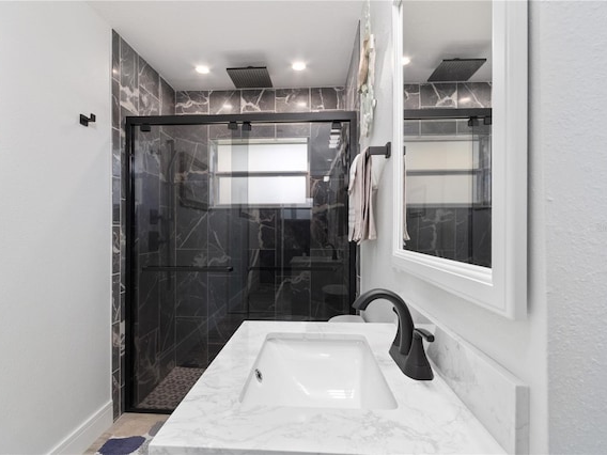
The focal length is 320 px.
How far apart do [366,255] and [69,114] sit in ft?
5.76

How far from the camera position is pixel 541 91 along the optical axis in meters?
0.43

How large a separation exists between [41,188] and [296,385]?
58.0 inches

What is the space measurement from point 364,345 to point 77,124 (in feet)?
5.99

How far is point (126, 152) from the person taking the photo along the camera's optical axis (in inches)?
83.3

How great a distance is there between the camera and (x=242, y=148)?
211 centimetres

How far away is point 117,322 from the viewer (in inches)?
79.7

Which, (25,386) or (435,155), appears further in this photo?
(25,386)

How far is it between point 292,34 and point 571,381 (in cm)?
222

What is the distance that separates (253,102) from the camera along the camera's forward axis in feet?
9.59

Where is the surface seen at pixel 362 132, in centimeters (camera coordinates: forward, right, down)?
(178, 32, -52)

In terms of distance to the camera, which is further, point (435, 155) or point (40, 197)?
point (40, 197)

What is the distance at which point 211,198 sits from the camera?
2105 millimetres

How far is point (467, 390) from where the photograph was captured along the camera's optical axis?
1.98 ft

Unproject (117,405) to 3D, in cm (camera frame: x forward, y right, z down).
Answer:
(201, -119, 114)

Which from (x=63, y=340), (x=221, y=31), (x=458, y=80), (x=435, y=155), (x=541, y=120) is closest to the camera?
(x=541, y=120)

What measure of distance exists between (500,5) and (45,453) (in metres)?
2.27

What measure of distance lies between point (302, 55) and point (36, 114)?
167cm

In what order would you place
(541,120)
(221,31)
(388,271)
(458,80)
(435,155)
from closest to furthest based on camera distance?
(541,120)
(458,80)
(435,155)
(388,271)
(221,31)

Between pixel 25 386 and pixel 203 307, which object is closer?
pixel 25 386

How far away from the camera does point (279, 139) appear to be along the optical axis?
6.87ft

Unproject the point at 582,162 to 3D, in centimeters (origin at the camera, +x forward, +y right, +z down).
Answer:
(41, 35, -8)

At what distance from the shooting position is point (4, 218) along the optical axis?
1269 millimetres
